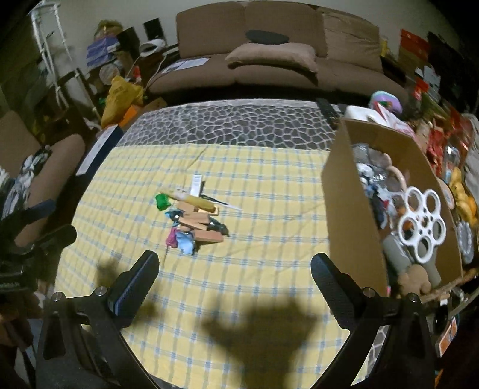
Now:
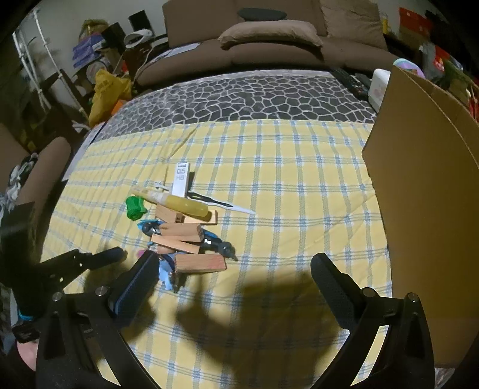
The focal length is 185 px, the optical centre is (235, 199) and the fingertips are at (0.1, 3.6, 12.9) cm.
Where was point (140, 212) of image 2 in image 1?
[166, 205]
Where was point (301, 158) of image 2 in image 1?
[275, 176]
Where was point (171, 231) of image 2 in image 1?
[191, 216]
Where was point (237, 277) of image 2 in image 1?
[228, 246]
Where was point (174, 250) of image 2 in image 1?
[192, 227]
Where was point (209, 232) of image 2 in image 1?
[213, 219]
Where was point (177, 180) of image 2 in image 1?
[193, 186]
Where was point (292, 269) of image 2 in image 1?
[261, 243]
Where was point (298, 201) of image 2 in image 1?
[270, 204]
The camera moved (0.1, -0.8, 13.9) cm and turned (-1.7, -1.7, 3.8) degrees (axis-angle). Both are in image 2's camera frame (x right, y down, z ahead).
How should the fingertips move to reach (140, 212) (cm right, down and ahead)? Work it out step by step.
Match in image 1: (166, 205)
Lens distortion: too large to triangulate
Depth by eye ≈ 23.6 cm
Right of the camera ≈ -13.3 cm
Down from the camera ≈ 2.0 cm
From the fingertips = (right, down, depth) − fingertips = (-13.3, 2.0, 23.6) − (0.1, 3.6, 12.9) = (-13.4, -1.6, 10.7) cm
Between the fingers? no
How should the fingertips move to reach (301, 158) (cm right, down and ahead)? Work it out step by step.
Match in image 1: (275, 176)
Lens distortion: too large to triangulate
Depth by eye ≈ 24.5 cm
Right of the camera ≈ 9.3 cm
Down from the camera ≈ -5.7 cm
From the fingertips = (right, down, depth) − fingertips = (9.3, -5.7, 24.5) − (0.1, 3.6, 12.9) = (9.2, -9.3, 11.6) cm
Between the fingers? no
